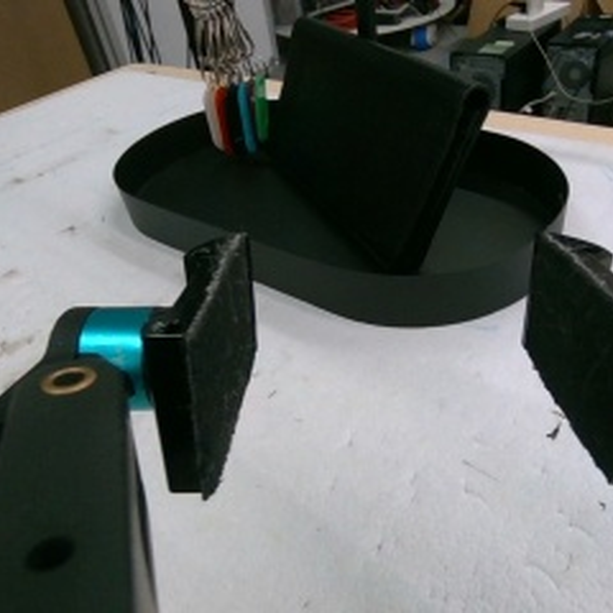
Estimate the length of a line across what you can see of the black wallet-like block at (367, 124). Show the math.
True span: about 9.7 cm
Edges: (331, 217), (397, 51)
Span in the image = sqrt((397 - 331)^2 + (217 - 51)^2) = 179 px
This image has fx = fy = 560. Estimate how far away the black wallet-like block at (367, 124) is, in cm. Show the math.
Distance from the camera = focal length * true span / span in the image = 560 * 9.7 / 179 = 30.3 cm
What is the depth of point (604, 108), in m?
1.625
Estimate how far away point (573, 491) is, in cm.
18.3
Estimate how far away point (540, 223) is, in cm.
30.6
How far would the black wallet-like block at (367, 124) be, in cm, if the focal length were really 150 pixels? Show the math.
Distance from the camera = focal length * true span / span in the image = 150 * 9.7 / 179 = 8.1 cm
